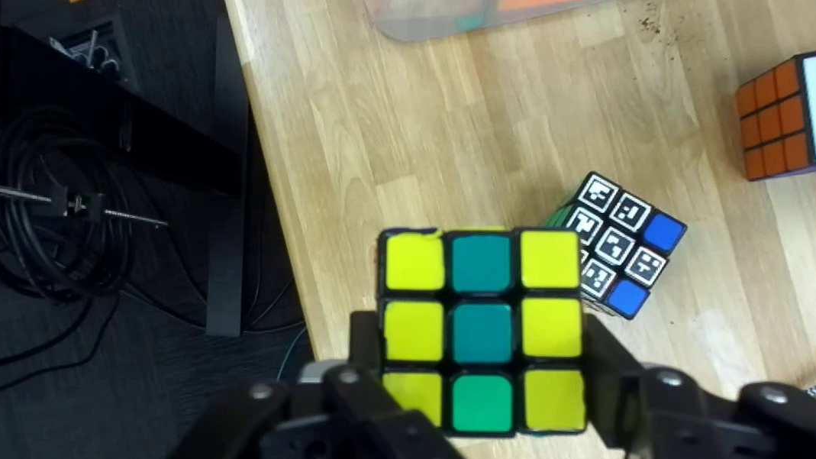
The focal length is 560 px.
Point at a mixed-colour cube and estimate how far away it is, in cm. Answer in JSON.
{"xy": [478, 286], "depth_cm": 15.4}
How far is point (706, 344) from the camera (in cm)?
33.6
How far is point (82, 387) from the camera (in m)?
1.160
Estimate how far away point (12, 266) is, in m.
1.064
